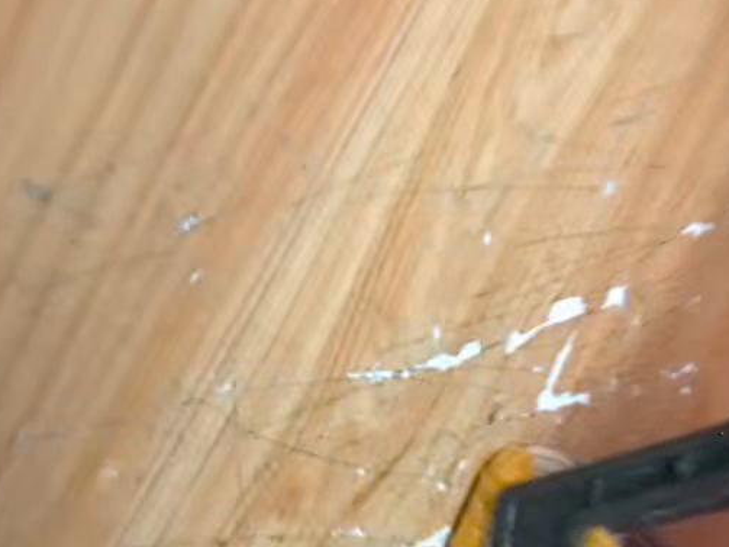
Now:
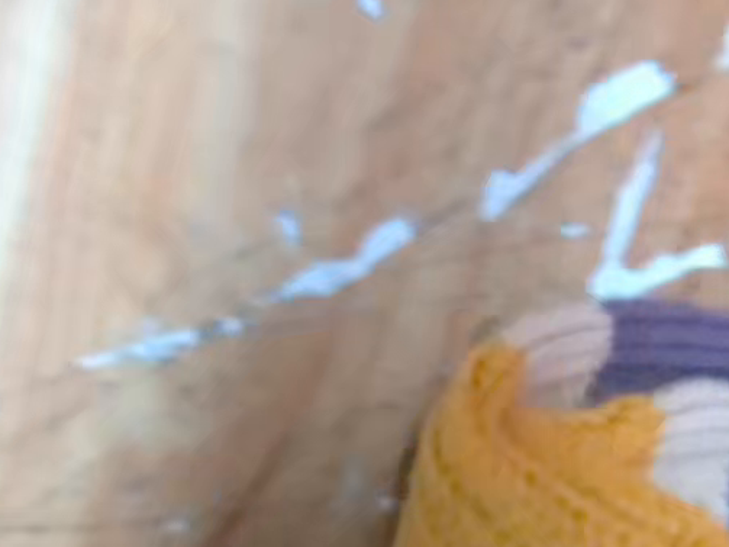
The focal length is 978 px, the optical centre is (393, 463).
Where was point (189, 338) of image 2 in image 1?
[388, 375]
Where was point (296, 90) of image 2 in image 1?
[454, 270]
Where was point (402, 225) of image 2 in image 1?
[477, 345]
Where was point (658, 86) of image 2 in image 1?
[579, 309]
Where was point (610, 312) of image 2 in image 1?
[543, 415]
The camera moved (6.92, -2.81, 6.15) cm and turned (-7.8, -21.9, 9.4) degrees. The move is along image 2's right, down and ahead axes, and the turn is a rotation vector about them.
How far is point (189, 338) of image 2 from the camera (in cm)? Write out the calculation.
Same point in image 1: (388, 375)
Lens distortion: small, but non-square pixels can throw off triangulation
Depth ≈ 8.0 cm
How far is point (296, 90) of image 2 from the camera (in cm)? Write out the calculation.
Same point in image 1: (454, 270)
Lens distortion: small, but non-square pixels can throw off triangulation
Depth ≈ 7.9 cm
